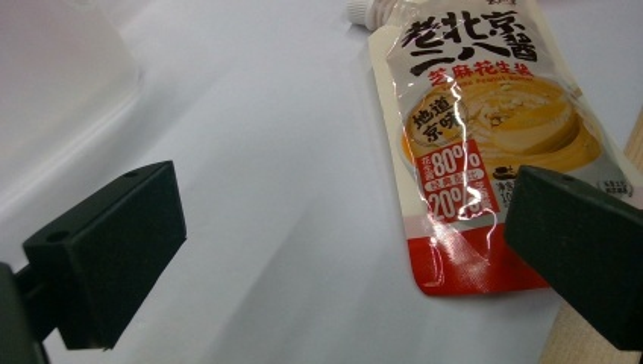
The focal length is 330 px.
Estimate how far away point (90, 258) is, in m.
0.060
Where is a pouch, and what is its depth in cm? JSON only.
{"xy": [469, 143], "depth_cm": 12.5}
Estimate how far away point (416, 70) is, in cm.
14.8
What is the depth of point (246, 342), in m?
0.117
